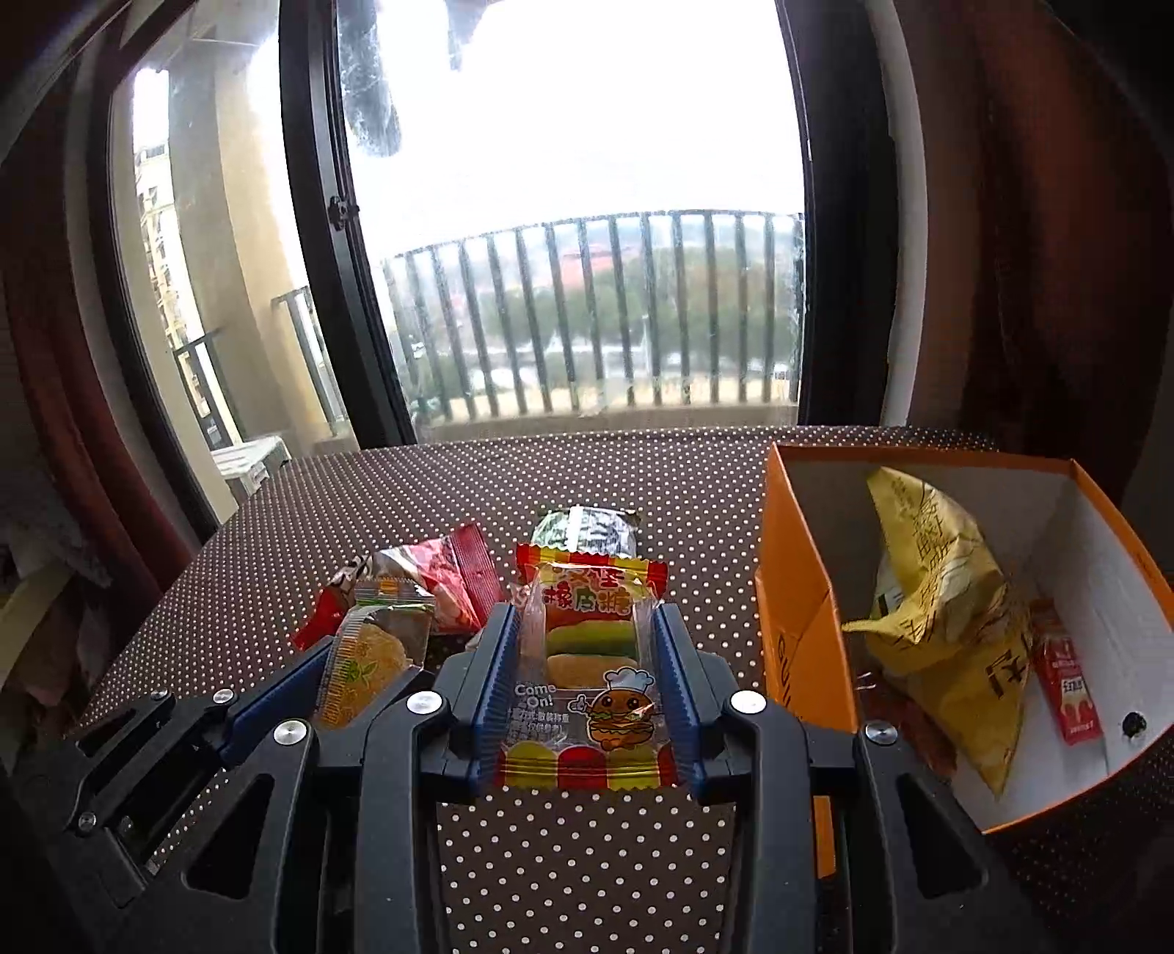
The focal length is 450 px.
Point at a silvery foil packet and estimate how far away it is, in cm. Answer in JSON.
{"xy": [588, 530], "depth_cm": 34.0}
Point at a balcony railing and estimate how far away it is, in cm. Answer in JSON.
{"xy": [588, 308], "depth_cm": 63.2}
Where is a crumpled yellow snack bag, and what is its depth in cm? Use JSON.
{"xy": [946, 632], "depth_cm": 13.3}
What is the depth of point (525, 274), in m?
0.61
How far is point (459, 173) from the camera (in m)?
0.51
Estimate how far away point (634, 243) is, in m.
0.56
